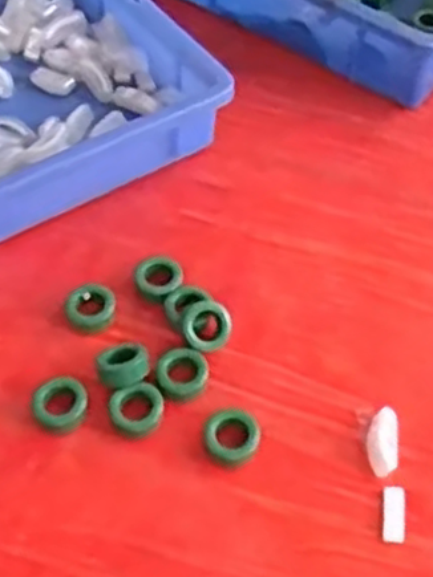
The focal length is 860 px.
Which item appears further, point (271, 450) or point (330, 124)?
point (330, 124)

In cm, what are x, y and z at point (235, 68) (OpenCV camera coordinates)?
(1.6, -18.7, 71.7)

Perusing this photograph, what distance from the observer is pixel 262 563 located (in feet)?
1.53

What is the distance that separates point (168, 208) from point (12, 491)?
222 millimetres

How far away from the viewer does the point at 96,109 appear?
2.128 ft

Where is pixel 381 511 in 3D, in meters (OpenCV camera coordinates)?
(0.089, 0.119, 0.474)

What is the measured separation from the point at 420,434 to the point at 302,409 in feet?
0.23

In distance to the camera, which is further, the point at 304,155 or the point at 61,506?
the point at 304,155

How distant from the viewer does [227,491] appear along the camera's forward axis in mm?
489

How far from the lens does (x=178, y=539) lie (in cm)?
47.4

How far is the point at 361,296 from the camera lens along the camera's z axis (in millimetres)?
576

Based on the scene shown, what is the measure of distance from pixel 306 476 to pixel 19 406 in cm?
17.0

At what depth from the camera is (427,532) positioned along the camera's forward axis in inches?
18.44

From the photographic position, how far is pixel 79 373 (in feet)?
1.72

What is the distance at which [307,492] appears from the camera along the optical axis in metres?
0.49

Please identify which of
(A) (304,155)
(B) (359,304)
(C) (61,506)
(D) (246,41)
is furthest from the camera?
(D) (246,41)

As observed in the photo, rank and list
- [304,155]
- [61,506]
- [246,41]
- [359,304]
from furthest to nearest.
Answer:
1. [246,41]
2. [304,155]
3. [359,304]
4. [61,506]

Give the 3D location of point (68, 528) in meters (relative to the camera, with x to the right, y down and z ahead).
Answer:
(-0.078, 0.126, 0.476)

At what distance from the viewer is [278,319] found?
1.852 feet

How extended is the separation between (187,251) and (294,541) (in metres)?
0.20

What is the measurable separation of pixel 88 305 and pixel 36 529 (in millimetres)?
137

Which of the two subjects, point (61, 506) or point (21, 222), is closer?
point (61, 506)

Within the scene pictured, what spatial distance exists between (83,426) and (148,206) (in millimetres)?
178
